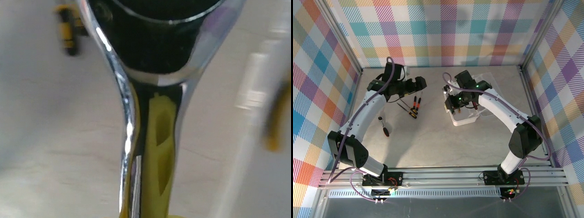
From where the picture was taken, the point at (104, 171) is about 29 centimeters away.
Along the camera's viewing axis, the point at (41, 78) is 33 centimeters out.
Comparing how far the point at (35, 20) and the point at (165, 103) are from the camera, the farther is the point at (35, 20).
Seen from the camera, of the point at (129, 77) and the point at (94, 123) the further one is the point at (94, 123).
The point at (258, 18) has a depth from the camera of 25 centimeters.
